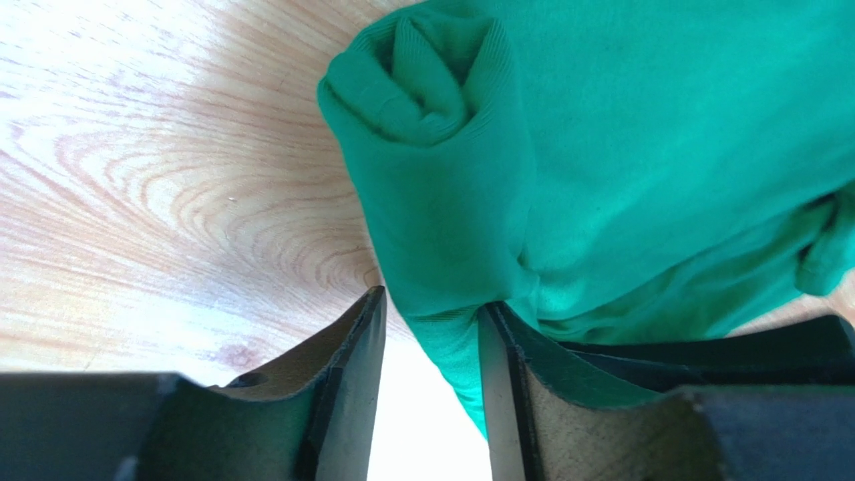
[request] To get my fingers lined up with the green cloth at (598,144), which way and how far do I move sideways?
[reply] 0.06 m right to line up with the green cloth at (598,144).
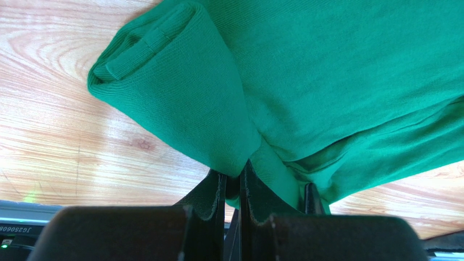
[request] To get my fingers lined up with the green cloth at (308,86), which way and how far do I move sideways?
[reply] 0.04 m right to line up with the green cloth at (308,86).
